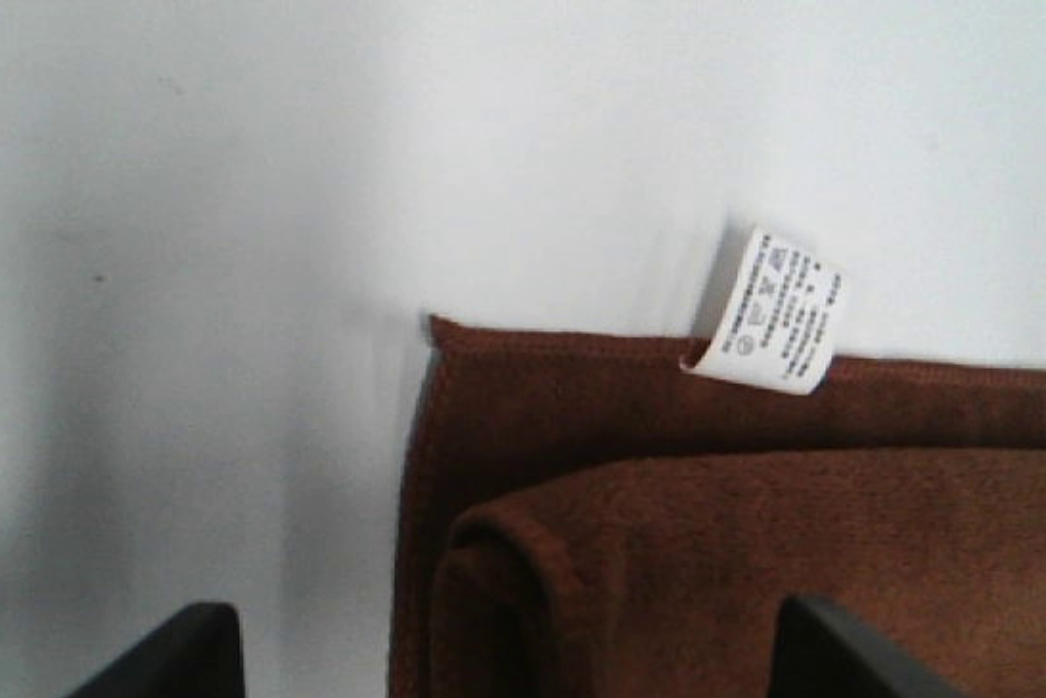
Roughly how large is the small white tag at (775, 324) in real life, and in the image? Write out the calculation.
Actual size ≈ 2.9 cm
Opposite edges: (745, 384), (813, 251)
Apparent size = √((813 − 745)² + (384 − 251)²) = 149 px
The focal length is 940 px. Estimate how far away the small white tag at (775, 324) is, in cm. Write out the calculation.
Distance from the camera = focal length × actual size / apparent size = 940 × 2.9 / 149 = 18.3 cm
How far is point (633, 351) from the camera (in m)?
0.180
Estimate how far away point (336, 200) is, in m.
0.156
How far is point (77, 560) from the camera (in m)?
0.140
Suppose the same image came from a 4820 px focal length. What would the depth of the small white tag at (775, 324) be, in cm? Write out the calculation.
Distance from the camera = focal length × actual size / apparent size = 4820 × 2.9 / 149 = 93.8 cm
